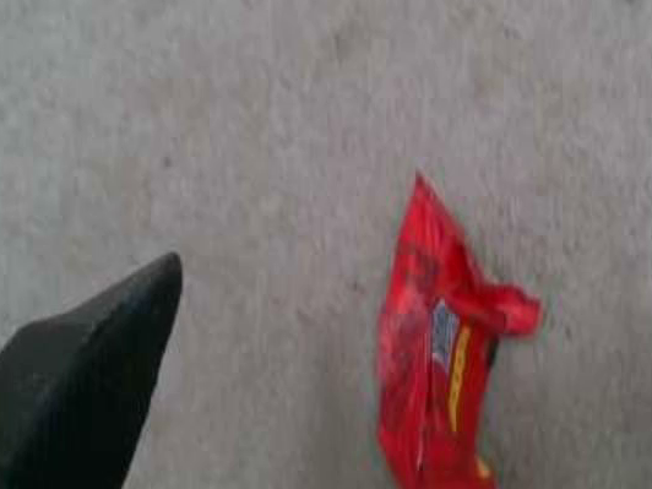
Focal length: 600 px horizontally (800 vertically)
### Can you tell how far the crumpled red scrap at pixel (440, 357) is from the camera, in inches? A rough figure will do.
7 inches

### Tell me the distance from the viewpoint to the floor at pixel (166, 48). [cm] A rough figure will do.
22 centimeters

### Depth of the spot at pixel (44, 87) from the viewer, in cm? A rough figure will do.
22 centimeters

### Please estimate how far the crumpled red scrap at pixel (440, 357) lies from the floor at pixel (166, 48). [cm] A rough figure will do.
13 centimeters

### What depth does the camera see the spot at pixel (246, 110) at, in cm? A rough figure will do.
21 centimeters

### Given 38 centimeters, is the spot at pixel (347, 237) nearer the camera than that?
yep

